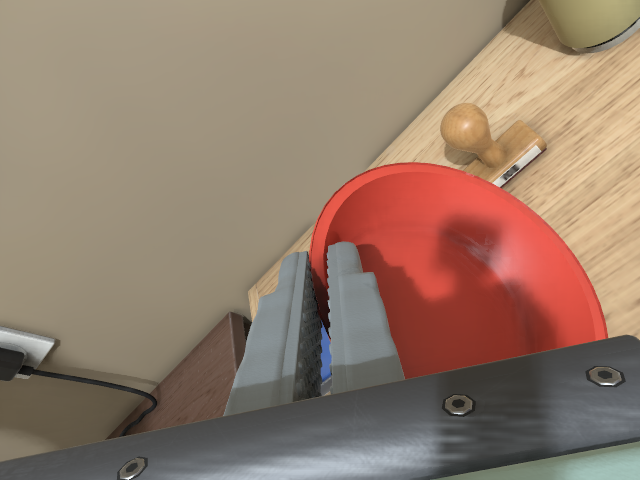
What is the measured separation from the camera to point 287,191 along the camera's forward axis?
48.0 centimetres

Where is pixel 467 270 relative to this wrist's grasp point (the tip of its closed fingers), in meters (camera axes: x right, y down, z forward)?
(0.076, 0.002, 0.049)

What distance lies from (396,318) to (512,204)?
0.083 m

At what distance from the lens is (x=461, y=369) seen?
0.072 meters

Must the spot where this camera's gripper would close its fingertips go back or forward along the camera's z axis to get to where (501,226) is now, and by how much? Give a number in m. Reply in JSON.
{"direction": "forward", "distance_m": 0.045}

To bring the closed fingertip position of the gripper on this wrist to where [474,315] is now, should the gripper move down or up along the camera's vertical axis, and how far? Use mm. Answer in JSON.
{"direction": "down", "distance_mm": 23}

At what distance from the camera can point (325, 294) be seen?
168 mm

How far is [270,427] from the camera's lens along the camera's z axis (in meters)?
0.070

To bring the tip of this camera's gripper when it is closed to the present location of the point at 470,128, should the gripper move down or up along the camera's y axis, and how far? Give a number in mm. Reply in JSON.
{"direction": "up", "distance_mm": 88}

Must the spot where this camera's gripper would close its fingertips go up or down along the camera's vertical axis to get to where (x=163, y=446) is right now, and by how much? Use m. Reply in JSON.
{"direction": "down", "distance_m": 0.019}

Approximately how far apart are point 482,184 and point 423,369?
0.098 m

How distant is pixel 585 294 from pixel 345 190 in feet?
0.388

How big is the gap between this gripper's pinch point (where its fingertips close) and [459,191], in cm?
9.1

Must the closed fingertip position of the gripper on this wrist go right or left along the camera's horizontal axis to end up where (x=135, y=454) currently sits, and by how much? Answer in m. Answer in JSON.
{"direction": "left", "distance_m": 0.032}

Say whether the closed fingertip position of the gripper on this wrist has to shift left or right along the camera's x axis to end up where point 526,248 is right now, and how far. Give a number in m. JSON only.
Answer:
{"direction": "right", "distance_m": 0.102}

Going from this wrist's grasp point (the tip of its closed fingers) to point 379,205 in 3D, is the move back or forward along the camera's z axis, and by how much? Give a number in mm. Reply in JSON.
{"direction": "forward", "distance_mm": 38}

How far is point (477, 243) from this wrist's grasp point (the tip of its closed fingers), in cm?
10.0

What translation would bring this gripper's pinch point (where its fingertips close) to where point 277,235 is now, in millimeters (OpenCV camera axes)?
(-51, -19, 333)

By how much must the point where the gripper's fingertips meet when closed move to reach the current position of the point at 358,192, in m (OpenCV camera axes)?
(0.016, -0.036, 0.020)

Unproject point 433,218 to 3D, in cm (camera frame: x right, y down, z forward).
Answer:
(6.1, -1.2, 23.9)
